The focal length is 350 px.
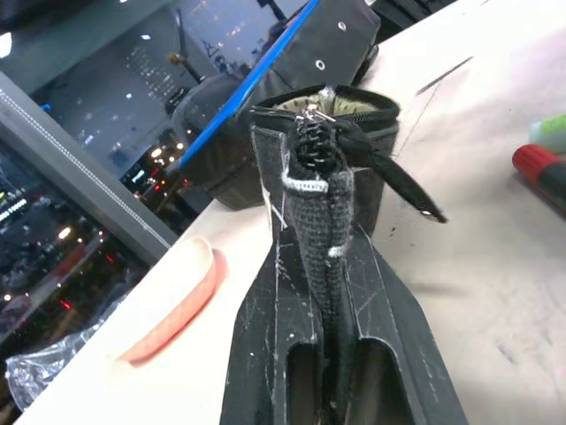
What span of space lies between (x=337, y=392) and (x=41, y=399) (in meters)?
0.586

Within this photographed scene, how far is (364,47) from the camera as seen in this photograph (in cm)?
49.7

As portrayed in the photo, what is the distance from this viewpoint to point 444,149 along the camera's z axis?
274 mm

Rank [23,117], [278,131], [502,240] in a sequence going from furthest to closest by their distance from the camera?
[23,117], [502,240], [278,131]

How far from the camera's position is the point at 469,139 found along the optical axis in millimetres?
261

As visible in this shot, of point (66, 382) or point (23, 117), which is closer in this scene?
point (66, 382)

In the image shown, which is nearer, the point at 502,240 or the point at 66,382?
the point at 502,240

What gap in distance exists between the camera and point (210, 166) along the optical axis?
1.438ft

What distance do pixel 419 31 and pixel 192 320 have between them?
57.6cm

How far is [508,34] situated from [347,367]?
0.420m

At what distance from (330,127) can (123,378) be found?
372mm

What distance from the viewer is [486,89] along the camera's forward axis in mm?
298

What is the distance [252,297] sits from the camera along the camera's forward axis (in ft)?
0.221

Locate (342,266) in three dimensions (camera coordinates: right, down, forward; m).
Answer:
(0.011, 0.010, 0.066)

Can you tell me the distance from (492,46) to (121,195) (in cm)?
74.7

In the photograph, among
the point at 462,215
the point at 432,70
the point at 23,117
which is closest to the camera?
the point at 462,215

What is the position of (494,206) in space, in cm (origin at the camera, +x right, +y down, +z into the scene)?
(12.0, -0.5, 19.6)

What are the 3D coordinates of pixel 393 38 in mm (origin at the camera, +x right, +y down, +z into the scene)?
(221, -357, 694)

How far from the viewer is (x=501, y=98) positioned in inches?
10.77

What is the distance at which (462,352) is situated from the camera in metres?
0.148

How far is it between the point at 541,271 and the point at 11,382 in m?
0.968

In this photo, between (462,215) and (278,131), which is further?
(462,215)

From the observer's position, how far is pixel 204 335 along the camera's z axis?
12.15 inches
